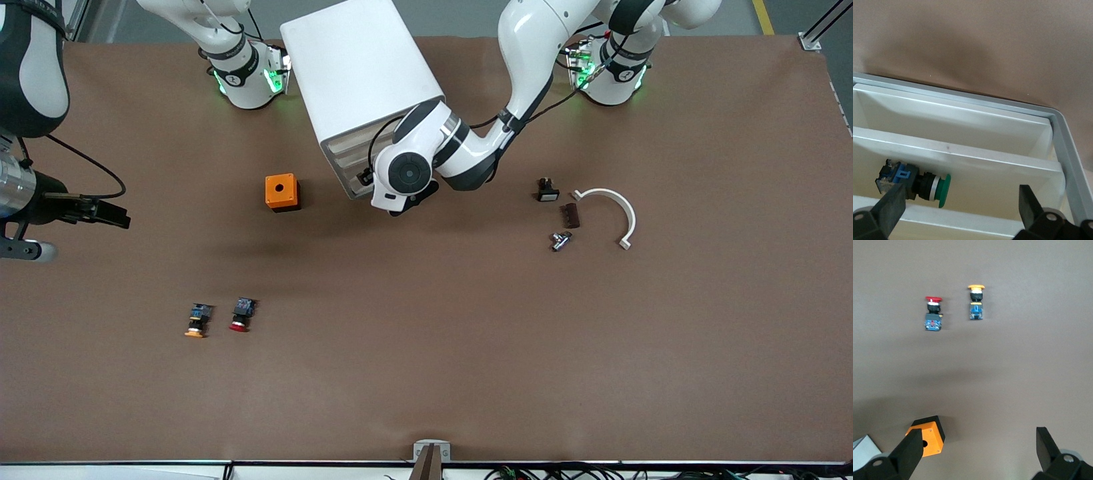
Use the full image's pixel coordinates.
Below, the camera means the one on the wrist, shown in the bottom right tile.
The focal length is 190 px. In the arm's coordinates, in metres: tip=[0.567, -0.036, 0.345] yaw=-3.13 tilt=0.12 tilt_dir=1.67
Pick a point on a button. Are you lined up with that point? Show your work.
Button: pixel (933, 312)
Where the gripper would land: (985, 352)
Error right in the picture ≈ -0.119 m
Error up in the picture ≈ 0.100 m
Picture right, in the arm's axes = (cos(yaw), sin(yaw)) = (cos(-3.13), sin(-3.13)) = (-1.000, -0.012)
Picture up, in the arm's axes = (-sin(yaw), cos(yaw)) = (0.012, -1.000)
Move = error right × picture right + error up × picture up = -0.119 × (-1.000, -0.012) + 0.100 × (0.012, -1.000) = (0.120, -0.099) m
Goal = tip + move = (0.567, -0.036) + (0.120, -0.099) = (0.687, -0.135) m
Distance to move = √(0.120² + (-0.099)²) = 0.156 m
Lined up (within 0.02 m)? 0.156 ≥ 0.02, so no
